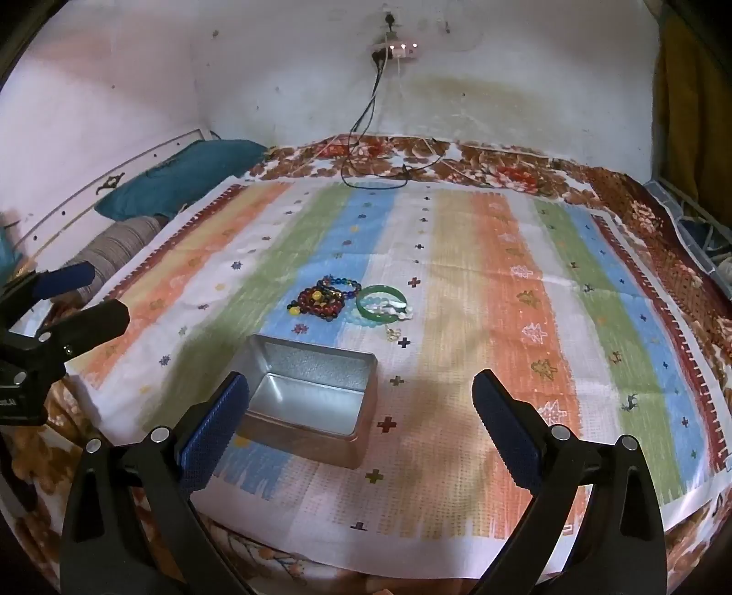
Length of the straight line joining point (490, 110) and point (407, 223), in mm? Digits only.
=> 684
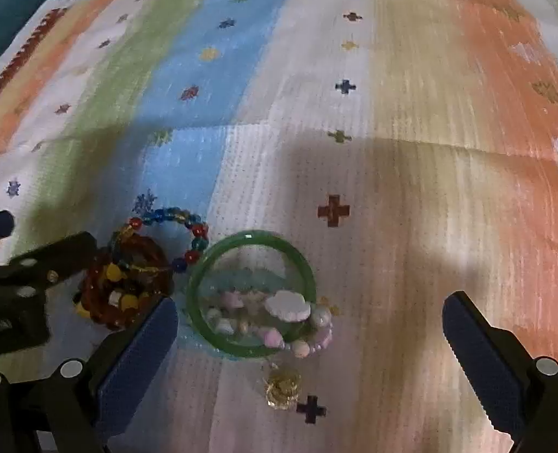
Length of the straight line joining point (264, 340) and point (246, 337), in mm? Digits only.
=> 14
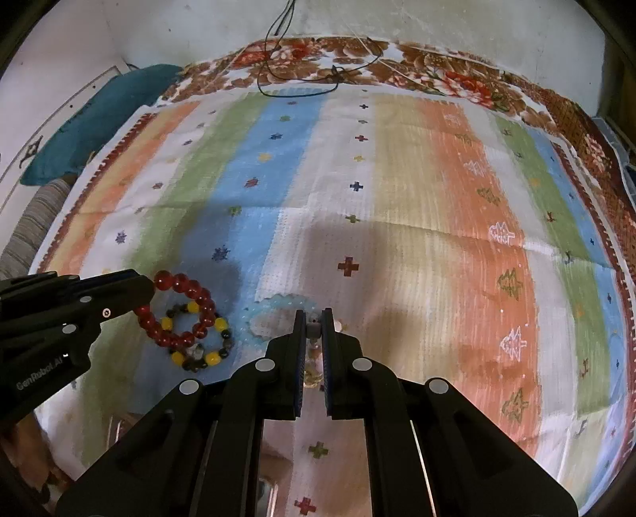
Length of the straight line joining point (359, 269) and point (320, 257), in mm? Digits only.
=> 42
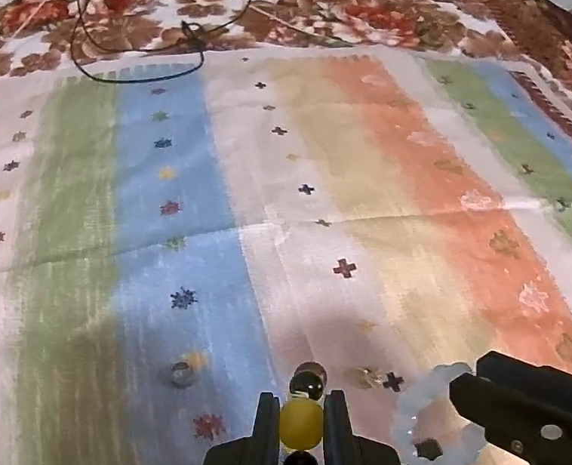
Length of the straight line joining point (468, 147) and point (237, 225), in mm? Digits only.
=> 355
